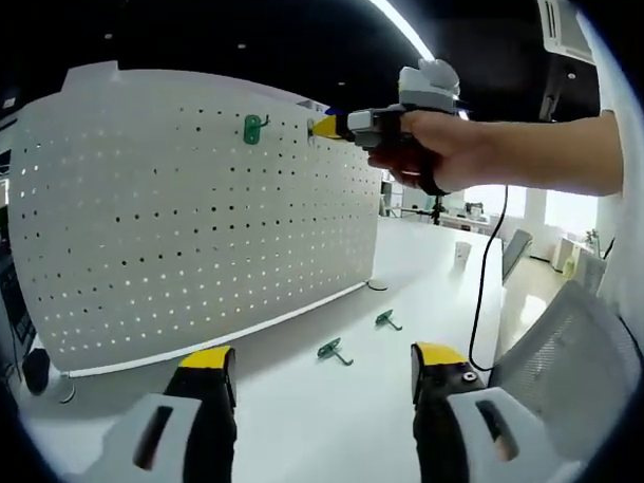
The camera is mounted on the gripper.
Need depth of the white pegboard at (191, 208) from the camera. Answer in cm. 24.1 cm
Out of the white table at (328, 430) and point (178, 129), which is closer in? the white table at (328, 430)
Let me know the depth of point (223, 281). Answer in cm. 29.2 cm
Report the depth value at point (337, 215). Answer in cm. 43.5 cm
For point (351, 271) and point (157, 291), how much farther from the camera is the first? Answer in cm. 28.7 cm
